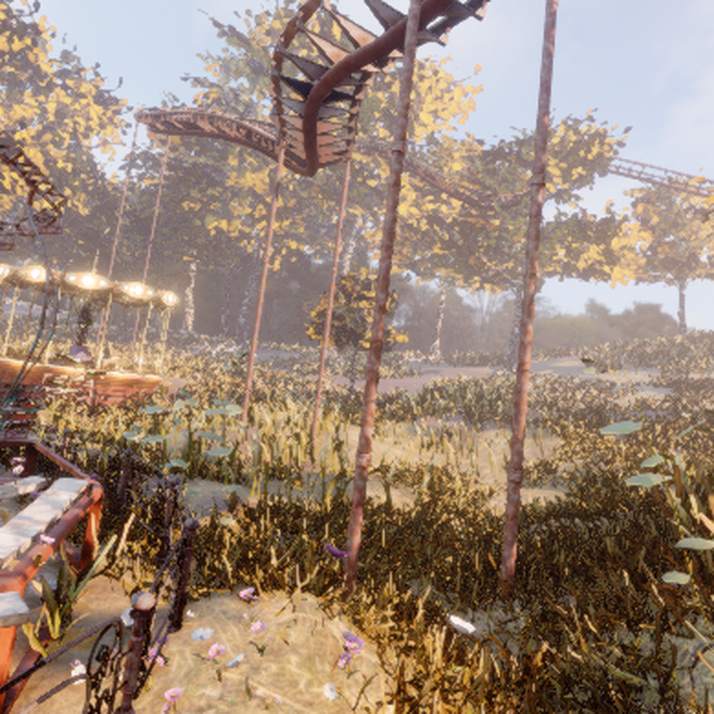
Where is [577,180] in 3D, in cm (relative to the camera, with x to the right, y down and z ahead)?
(1693, -1398, 4567)

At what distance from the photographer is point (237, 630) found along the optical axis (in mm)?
6053

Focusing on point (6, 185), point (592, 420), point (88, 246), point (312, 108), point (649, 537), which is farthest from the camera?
point (88, 246)

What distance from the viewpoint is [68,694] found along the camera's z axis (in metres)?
5.15

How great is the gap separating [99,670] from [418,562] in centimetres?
636

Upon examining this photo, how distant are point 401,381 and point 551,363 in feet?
61.1

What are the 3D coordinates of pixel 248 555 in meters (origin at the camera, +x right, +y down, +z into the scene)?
(-1.44, 2.48, 7.80)

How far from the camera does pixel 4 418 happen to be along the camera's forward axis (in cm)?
566

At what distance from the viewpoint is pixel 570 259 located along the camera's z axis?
4402cm

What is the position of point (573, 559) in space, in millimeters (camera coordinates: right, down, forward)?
(2790, 2567, 8373)

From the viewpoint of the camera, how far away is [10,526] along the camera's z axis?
5106 mm

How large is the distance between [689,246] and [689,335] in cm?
733

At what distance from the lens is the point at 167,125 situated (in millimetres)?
29957

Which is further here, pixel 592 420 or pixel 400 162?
pixel 592 420

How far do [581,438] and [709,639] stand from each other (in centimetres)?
1517

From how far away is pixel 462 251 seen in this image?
153 ft

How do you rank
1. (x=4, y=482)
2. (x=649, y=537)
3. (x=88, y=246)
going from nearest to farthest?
1. (x=4, y=482)
2. (x=649, y=537)
3. (x=88, y=246)

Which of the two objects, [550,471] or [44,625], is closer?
[44,625]

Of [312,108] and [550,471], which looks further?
[550,471]

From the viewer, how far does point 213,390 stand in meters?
30.3

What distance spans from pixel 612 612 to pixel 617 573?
43 cm

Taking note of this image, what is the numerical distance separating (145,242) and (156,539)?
66.3 m

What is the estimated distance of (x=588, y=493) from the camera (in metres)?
11.3
